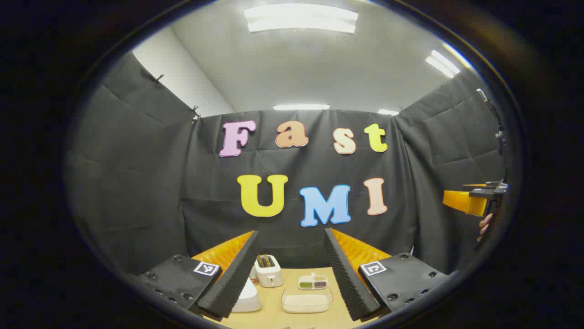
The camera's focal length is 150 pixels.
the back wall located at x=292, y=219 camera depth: 0.92 m.
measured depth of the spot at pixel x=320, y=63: 1.96 m.
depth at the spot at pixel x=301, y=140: 1.06 m.
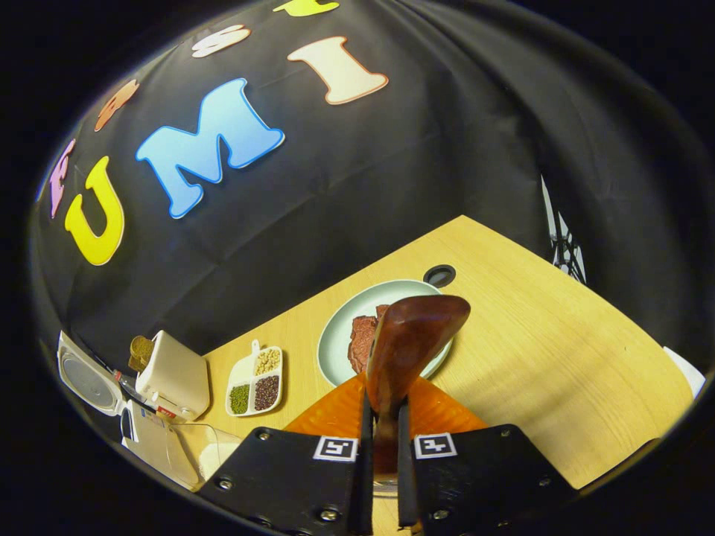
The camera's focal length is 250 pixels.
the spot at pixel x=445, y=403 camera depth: 0.09 m.
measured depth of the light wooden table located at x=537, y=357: 0.18 m.
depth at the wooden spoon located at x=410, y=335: 0.07 m.
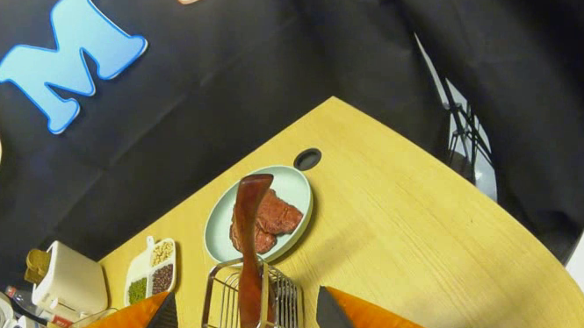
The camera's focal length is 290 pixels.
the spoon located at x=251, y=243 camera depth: 0.23 m.
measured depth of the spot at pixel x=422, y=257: 0.28 m.
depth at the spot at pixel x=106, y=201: 0.64 m.
